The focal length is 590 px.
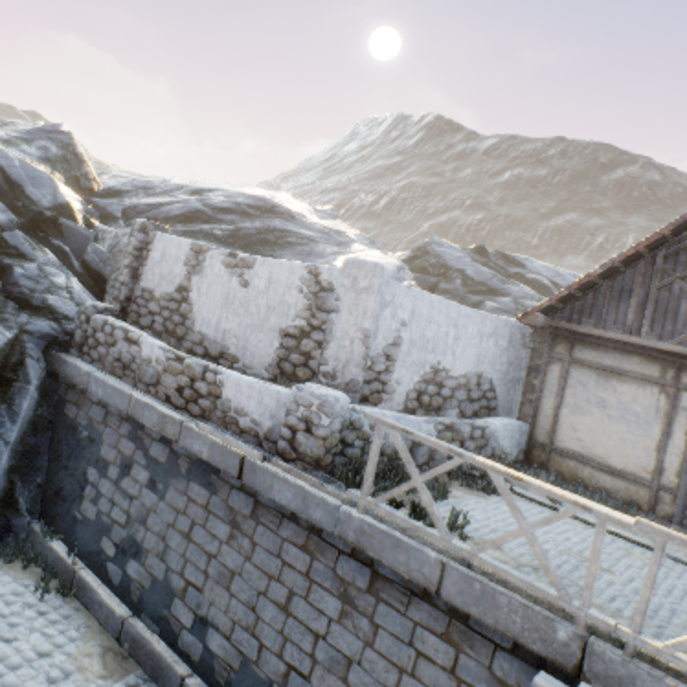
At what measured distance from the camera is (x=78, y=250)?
14048 millimetres

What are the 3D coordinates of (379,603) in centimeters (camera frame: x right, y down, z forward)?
(34, 297, 762)

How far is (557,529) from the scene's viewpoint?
31.6 ft

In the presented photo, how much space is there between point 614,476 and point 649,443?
87 centimetres

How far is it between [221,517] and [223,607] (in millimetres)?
1140

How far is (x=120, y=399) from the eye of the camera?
34.6 ft

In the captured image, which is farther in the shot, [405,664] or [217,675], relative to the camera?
[217,675]

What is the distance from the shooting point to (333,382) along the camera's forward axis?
31.5ft

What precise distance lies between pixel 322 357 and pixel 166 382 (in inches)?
116

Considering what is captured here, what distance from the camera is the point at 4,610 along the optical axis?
9.13 m

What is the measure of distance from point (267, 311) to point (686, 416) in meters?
7.49

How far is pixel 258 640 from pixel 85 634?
117 inches

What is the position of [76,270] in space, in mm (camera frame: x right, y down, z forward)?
(-6766, -1823, 13958)

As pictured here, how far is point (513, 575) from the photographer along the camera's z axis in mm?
6743

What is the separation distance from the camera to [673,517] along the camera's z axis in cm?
1147

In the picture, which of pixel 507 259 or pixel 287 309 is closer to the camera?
pixel 287 309

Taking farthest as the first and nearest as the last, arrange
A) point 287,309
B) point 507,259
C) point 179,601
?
point 507,259 > point 287,309 > point 179,601

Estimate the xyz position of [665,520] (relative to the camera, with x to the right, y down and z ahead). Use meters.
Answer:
(5.38, 2.88, 11.53)

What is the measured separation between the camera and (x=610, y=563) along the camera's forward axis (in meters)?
8.80

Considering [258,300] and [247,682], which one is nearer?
[247,682]

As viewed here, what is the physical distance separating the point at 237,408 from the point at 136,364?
2.77 metres

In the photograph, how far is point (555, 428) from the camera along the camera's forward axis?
41.1 ft

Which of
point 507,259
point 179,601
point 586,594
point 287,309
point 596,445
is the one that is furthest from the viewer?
point 507,259
